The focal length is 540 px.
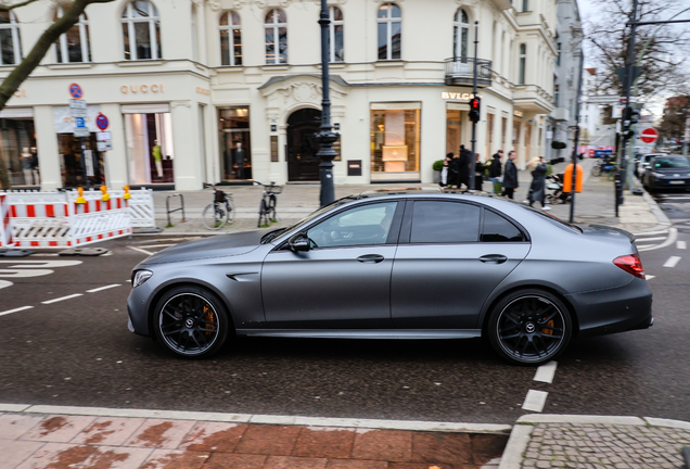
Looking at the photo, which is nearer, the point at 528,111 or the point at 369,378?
the point at 369,378

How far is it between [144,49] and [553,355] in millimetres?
23759

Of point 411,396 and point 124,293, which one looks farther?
point 124,293

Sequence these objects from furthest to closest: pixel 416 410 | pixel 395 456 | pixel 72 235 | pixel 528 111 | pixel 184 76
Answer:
1. pixel 528 111
2. pixel 184 76
3. pixel 72 235
4. pixel 416 410
5. pixel 395 456

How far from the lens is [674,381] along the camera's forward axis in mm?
4281

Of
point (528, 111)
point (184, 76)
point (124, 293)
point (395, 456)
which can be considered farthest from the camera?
point (528, 111)

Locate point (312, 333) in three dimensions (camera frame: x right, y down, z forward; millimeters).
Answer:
(-278, 863, 4719)

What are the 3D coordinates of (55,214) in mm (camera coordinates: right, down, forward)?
(-6022, -418, 11305)

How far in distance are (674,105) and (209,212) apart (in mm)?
44730

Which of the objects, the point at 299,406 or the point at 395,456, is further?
the point at 299,406

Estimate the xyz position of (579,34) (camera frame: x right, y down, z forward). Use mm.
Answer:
(13807, -11767, 31906)

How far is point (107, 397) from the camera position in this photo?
4.11 m

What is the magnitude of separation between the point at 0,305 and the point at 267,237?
4.22 m

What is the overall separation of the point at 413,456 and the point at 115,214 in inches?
442

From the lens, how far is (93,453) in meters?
3.21

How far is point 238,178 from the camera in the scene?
26.5 metres

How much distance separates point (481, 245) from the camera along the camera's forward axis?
458cm

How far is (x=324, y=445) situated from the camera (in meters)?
3.29

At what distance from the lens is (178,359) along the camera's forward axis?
4910mm

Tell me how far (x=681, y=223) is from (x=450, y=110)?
12.5 m

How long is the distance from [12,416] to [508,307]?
378 cm

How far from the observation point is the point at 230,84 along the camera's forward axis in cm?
2558

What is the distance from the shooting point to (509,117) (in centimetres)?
3180
